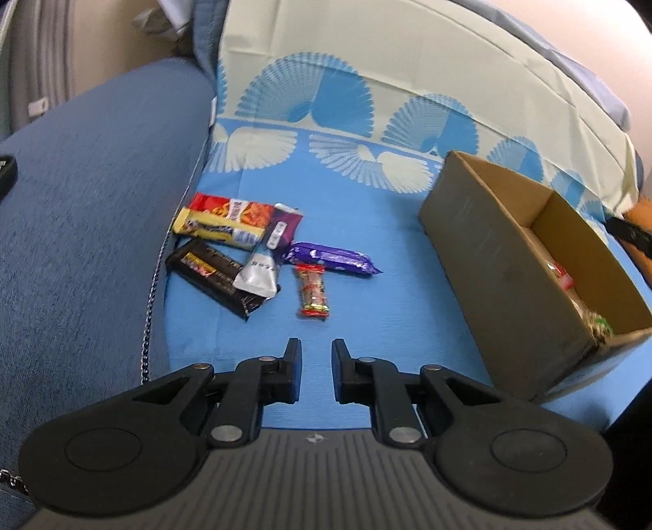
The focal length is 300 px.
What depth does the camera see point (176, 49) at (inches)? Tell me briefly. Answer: Looks like 17.8 in.
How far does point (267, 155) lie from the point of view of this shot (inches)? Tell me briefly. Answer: Roughly 20.6 in from the viewpoint.
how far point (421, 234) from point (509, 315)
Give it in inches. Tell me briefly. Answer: Best guess: 8.3 in.
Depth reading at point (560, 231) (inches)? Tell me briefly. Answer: Roughly 17.5 in from the viewpoint.
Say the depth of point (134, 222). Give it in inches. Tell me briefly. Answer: Maybe 7.4 in.
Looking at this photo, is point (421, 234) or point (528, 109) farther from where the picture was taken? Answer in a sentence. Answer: I think point (528, 109).
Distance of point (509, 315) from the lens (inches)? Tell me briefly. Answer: About 10.8 in from the camera.
